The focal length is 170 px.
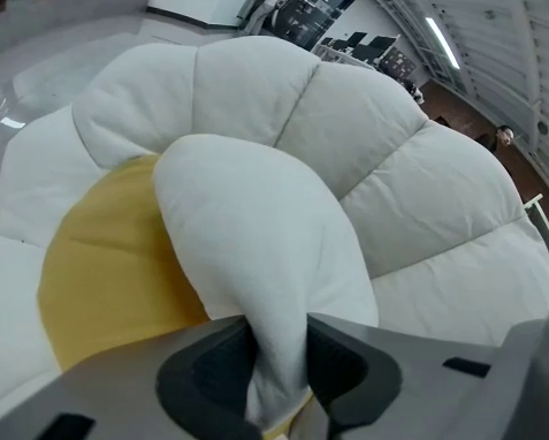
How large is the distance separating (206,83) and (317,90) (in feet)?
0.58

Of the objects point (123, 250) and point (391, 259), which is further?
point (391, 259)

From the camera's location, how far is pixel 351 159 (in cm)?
25.8

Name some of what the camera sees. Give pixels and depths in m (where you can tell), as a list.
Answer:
- pillow [252,236]: 0.098 m
- yellow cushion [101,270]

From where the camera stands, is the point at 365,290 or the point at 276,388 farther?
the point at 365,290

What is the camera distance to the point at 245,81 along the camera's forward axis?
0.725 ft

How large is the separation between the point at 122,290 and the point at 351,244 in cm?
19.4

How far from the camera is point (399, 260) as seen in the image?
0.21 metres

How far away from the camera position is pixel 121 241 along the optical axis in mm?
126

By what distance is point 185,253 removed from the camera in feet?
0.33

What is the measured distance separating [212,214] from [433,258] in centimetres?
26.6

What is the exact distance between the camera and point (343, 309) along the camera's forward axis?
11.3cm

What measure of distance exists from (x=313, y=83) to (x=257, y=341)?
35.8 centimetres

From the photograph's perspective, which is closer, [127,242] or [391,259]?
[127,242]

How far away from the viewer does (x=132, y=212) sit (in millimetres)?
143

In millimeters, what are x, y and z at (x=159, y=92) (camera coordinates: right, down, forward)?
(-148, -168, 175)

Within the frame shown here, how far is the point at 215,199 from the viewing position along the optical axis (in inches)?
4.07

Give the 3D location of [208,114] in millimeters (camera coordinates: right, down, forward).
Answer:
(-89, -145, 211)
